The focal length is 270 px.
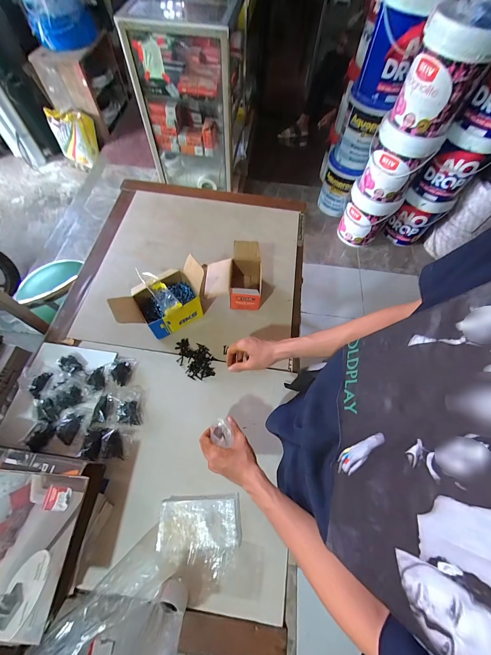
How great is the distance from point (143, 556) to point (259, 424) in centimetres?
32.7

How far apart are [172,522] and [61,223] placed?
2.150 metres

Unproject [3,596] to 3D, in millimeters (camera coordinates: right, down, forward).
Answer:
(-366, 407, 402)

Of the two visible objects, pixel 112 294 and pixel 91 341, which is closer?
pixel 91 341

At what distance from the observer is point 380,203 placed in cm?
159.0

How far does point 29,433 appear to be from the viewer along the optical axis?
573 mm

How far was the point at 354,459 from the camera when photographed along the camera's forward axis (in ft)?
0.895

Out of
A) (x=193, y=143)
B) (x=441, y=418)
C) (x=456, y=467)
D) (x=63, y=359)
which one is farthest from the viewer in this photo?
(x=193, y=143)

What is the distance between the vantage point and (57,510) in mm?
452

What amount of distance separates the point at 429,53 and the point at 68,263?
172.2 cm

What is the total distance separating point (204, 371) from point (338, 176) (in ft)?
5.906

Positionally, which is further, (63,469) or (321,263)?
(321,263)

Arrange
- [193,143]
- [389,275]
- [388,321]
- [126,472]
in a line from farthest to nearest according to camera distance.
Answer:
[389,275] → [193,143] → [126,472] → [388,321]

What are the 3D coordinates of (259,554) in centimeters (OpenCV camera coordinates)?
(2.8, 44.5, 52.0)

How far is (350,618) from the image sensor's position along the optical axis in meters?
0.279

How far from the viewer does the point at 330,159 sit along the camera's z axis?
70.44 inches

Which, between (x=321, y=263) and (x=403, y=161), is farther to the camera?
(x=321, y=263)

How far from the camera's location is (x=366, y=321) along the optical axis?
442 millimetres

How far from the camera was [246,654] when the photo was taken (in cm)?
46.1

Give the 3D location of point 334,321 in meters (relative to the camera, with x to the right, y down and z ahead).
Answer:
(0.547, -0.039, 1.630)

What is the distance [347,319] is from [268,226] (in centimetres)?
94.5

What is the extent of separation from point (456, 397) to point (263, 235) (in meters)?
0.809

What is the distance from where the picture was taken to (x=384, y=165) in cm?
142.5
